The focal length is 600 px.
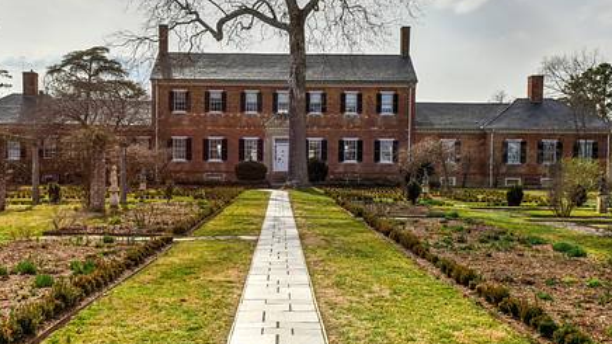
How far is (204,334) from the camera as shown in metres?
5.31

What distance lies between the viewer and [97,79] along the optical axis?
3290 centimetres

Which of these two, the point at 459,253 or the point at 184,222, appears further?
the point at 184,222

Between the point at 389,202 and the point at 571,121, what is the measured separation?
22688 millimetres

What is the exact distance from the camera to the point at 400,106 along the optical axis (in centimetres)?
3731

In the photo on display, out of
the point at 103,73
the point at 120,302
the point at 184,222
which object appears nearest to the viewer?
the point at 120,302

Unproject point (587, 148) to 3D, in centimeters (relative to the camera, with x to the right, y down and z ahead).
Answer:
(1745, -151, 3814)

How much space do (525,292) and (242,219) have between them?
9.10 meters

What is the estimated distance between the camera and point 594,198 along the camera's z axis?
90.1 feet

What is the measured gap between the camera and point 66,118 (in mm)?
31677

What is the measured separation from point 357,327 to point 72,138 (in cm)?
1653

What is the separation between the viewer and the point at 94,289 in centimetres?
711

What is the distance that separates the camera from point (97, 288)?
720 centimetres

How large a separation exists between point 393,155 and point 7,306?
3239 cm

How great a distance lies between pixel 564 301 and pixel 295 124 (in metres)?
21.1

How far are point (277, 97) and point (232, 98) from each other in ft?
9.02

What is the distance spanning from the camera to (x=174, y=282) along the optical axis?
7595 mm

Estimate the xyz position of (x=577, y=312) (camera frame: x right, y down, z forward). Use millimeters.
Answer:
(2836, 1466, 6462)

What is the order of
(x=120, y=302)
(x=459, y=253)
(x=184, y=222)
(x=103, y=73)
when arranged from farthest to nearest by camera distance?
1. (x=103, y=73)
2. (x=184, y=222)
3. (x=459, y=253)
4. (x=120, y=302)

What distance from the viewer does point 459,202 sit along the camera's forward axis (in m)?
24.3

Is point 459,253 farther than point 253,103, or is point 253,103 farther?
point 253,103

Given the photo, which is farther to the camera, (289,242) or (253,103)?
(253,103)

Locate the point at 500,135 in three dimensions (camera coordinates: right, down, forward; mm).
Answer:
(12164, -2312, 38263)
